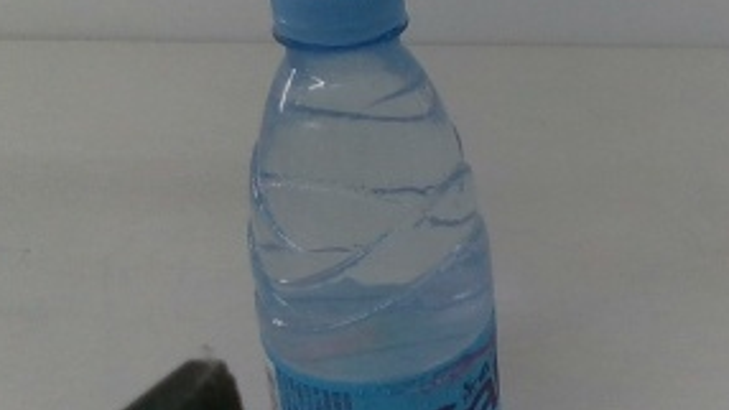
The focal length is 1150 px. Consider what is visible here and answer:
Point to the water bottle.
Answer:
(375, 255)

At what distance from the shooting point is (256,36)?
0.671m

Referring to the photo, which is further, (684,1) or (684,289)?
(684,1)

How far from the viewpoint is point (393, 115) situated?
0.282 metres

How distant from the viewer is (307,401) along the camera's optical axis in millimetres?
312

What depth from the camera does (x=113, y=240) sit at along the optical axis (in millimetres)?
497

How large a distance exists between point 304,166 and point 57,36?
1.477 feet

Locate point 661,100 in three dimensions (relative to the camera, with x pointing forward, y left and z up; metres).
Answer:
(0.574, -0.151, 0.053)

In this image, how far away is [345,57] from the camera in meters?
0.273

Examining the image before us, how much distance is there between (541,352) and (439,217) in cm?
13.0

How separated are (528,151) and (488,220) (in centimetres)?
6.6

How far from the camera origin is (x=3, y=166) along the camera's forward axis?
0.560m

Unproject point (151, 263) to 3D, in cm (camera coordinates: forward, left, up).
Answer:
(47.9, 8.4, -2.3)

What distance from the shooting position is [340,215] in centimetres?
28.5

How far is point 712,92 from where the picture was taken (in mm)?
576

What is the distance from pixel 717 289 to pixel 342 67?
0.713 feet

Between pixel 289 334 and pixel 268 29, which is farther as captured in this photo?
pixel 268 29

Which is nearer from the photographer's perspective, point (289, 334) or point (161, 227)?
point (289, 334)
